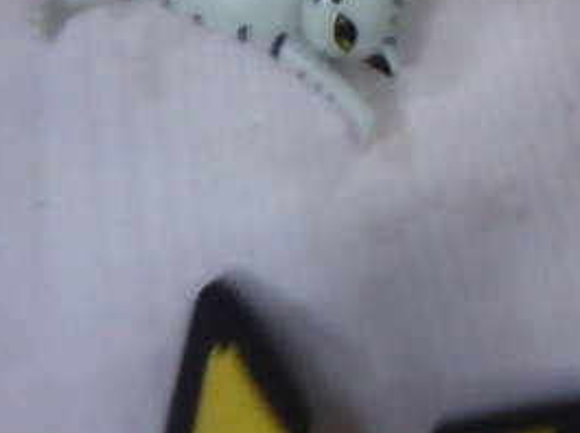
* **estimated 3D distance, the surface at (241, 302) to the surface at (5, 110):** 5.0 cm
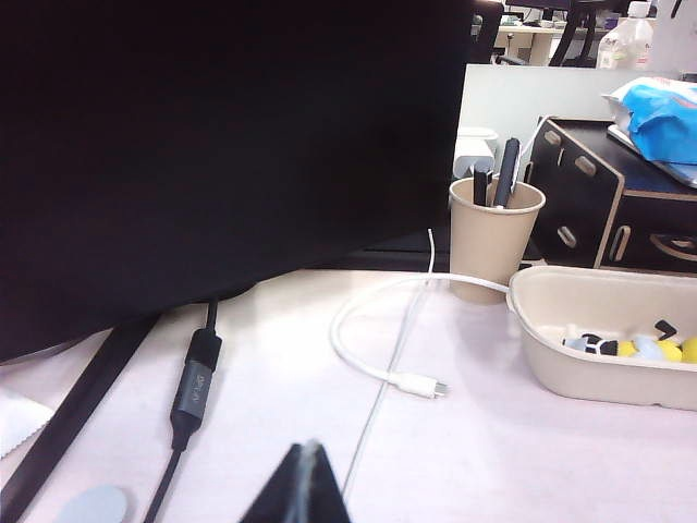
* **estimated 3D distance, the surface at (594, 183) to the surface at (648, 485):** 22.7 cm
